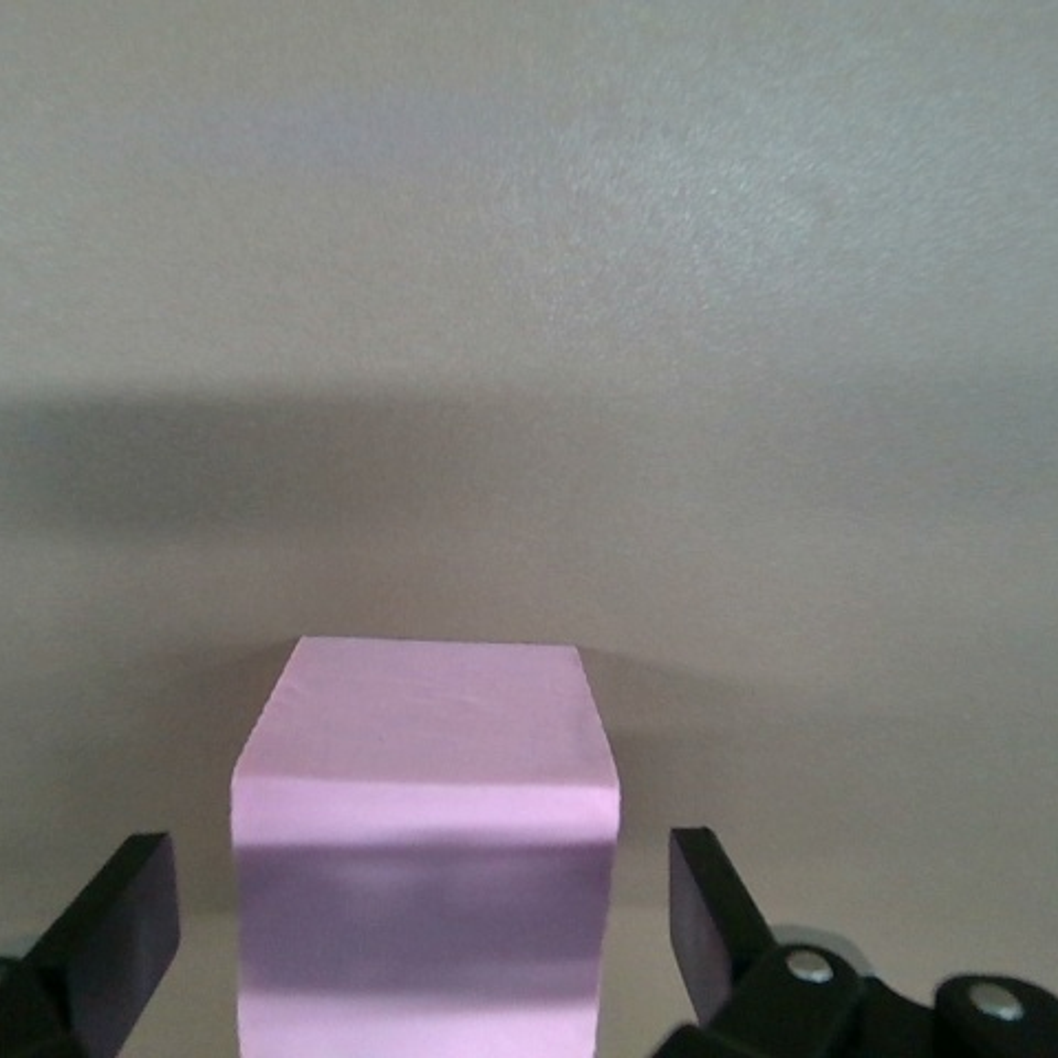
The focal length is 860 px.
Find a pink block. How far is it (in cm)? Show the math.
Pixel: (424, 787)
Edge pixels: (234, 848), (613, 848)
Span in pixels = 613 - 234 = 379 px
Physical span ≈ 5.9 cm
Distance from the camera = focal length * physical span / span in pixels = 860 * 5.9 / 379 = 13.4 cm
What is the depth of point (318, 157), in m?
0.164
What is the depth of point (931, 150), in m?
0.163
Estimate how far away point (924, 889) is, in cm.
20.4
